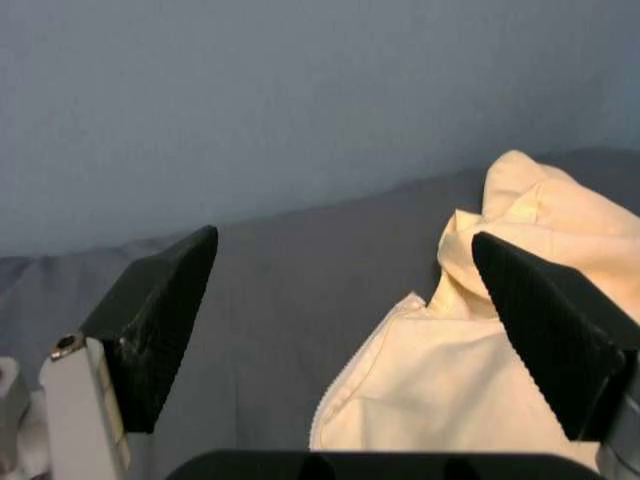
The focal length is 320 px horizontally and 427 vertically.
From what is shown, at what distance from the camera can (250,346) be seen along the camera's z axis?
0.299 metres

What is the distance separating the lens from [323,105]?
0.413 m

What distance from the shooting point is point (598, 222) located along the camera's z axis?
0.274 m

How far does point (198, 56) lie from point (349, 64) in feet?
0.579

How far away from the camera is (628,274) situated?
0.806 ft

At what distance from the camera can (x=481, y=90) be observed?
467 mm

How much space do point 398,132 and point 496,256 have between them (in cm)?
37.5

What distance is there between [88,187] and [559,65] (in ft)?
2.175

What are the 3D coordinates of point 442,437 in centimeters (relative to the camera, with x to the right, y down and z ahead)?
(7.6, 8.8, 19.5)

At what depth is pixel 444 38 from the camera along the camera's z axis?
41.7cm

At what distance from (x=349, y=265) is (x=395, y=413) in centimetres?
17.5

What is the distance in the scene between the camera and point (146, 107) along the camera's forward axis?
35.8 centimetres

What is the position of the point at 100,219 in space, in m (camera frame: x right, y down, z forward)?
(-0.267, -0.021, 0.396)

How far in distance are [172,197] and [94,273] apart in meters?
0.108

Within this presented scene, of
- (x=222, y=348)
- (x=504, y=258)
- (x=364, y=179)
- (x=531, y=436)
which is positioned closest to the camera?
(x=504, y=258)

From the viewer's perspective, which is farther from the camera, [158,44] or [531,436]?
[158,44]

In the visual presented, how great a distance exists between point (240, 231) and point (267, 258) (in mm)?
65

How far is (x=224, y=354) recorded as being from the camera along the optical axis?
29.4 centimetres

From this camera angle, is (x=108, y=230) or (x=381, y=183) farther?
(x=381, y=183)

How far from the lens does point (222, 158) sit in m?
0.407

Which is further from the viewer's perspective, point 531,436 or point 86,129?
point 86,129

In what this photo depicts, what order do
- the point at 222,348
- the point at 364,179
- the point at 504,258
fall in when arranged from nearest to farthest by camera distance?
1. the point at 504,258
2. the point at 222,348
3. the point at 364,179

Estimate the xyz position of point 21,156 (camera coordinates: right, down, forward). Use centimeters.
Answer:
(-31.7, -6.9, 34.5)
